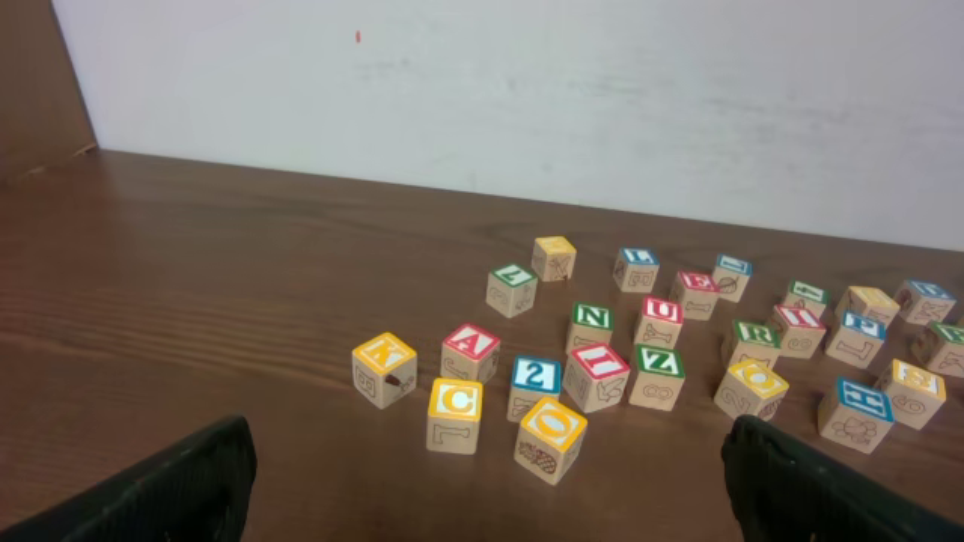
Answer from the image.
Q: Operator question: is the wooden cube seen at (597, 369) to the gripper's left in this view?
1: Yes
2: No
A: 2
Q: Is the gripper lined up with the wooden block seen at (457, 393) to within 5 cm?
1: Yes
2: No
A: 2
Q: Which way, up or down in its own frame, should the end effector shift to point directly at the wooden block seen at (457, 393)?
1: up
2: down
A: 2
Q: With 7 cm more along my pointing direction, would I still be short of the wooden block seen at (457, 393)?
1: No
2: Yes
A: 2
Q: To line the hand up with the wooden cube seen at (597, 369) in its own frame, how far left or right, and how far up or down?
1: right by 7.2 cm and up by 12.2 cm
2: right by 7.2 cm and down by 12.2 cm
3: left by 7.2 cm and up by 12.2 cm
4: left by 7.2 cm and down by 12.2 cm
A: 2
